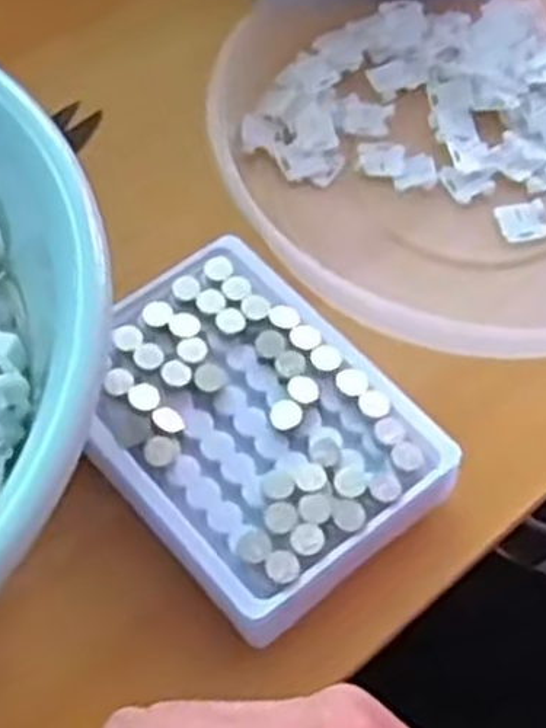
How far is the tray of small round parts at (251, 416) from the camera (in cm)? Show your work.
Edge pixels: (135, 292), (365, 564)
True size ~ 13.9 cm
Size in pixels = sqrt((365 - 135)**2 + (564 - 292)**2) = 356 px
Focal length ~ 1090 px
Depth = focal length * true size / size in pixels = 1090 * 13.9 / 356 = 42.6 cm
